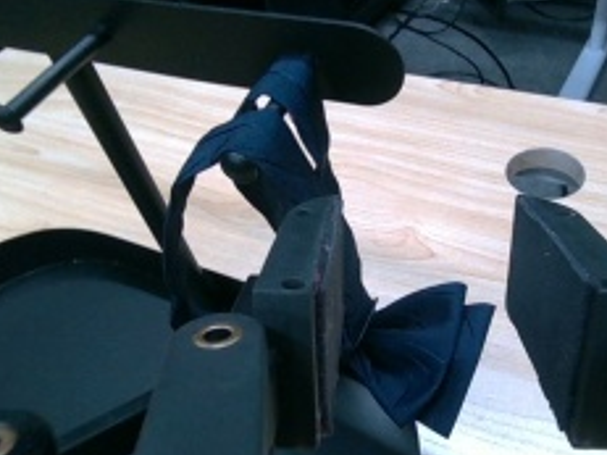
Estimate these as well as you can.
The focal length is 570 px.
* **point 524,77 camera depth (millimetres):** 1500
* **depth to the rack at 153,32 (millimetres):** 167
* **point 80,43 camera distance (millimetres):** 169
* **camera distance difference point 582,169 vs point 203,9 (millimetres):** 195
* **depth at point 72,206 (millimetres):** 422
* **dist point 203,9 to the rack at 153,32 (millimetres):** 21
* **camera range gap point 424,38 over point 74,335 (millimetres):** 1381
